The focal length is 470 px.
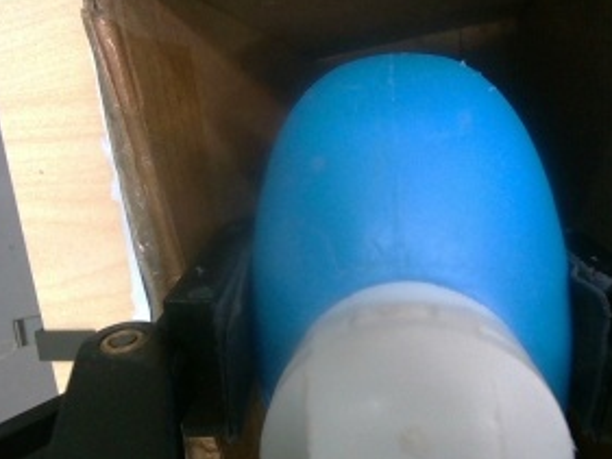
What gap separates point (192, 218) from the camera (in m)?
0.088

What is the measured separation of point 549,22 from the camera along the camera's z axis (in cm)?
15.6

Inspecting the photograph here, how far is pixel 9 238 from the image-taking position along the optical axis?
113.5 centimetres

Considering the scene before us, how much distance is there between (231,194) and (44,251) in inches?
9.95

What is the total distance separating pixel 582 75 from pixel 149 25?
0.116 metres

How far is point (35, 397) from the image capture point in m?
1.196

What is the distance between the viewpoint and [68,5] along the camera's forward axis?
28.1 centimetres

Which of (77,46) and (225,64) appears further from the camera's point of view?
(77,46)

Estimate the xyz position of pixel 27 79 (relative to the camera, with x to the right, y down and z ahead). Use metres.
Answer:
(-0.167, -0.091, 0.297)

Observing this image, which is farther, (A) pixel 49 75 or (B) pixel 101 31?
(A) pixel 49 75

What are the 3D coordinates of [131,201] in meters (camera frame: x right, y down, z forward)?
(-0.034, -0.006, 0.096)

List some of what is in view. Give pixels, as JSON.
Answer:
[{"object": "white cap", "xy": [417, 390]}, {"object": "blue bottle", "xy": [408, 207]}]

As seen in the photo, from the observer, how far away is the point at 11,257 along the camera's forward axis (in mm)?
1143

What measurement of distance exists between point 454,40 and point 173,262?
182 mm

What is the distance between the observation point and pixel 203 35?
11.8cm

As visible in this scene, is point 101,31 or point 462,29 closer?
point 101,31

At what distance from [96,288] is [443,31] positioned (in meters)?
0.254

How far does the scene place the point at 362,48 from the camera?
0.216 m
